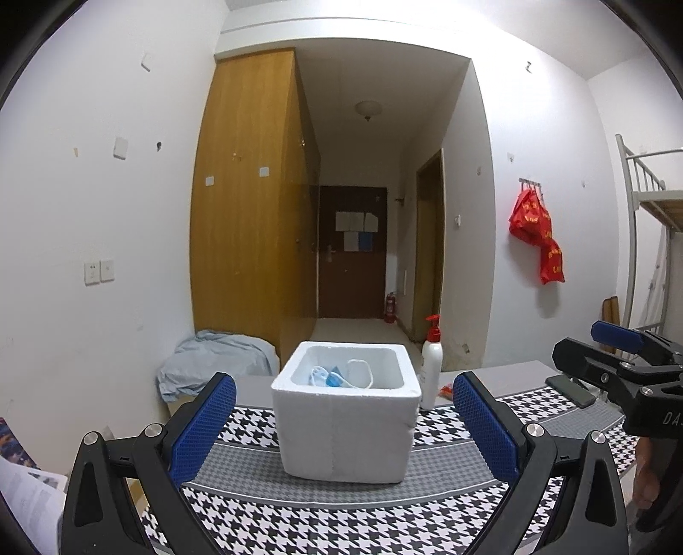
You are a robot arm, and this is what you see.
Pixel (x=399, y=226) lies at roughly 369 centimeters from the camera.
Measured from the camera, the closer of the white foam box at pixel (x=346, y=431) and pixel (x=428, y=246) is the white foam box at pixel (x=346, y=431).
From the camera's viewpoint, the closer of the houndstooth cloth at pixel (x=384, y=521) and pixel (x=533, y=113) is the houndstooth cloth at pixel (x=384, y=521).
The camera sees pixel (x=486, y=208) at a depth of 140 centimeters.
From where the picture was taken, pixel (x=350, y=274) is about 397 centimeters away.
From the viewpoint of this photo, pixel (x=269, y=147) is 131 centimeters away.
